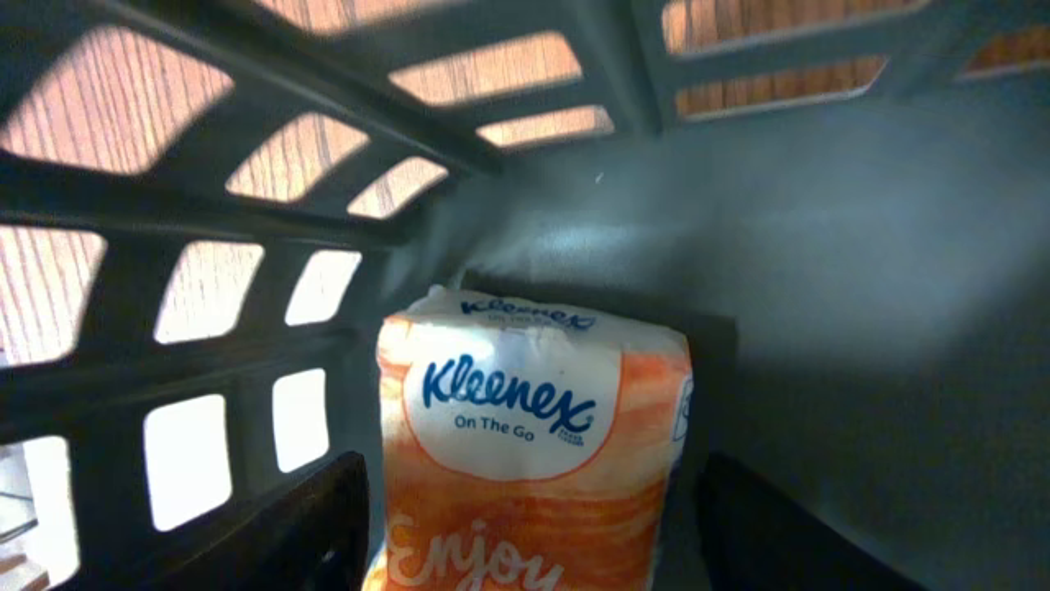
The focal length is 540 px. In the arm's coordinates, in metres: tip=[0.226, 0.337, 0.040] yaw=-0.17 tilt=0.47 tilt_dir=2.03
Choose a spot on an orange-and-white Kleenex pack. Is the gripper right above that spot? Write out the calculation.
Orange-and-white Kleenex pack: pixel (537, 391)
Spot straight below the gripper: (523, 484)
Offset right in the image ≈ 0.005 m
Offset up in the image ≈ 0.020 m
Image right, in the arm's axes = (cos(yaw), sin(yaw)) = (cos(-0.17), sin(-0.17)) = (0.986, -0.169)
Image up, in the arm's axes = (-sin(yaw), cos(yaw)) = (0.169, 0.986)
Move = offset right * image right + offset up * image up = 0.005 * (0.986, -0.169) + 0.020 * (0.169, 0.986) = (0.008, 0.019) m
Target = tip + move = (0.226, 0.337) + (0.008, 0.019) = (0.234, 0.356) m
Length of the move = sqrt(0.008^2 + 0.019^2) = 0.021 m
Lined up (within 0.02 m)? 0.021 >= 0.02, so no
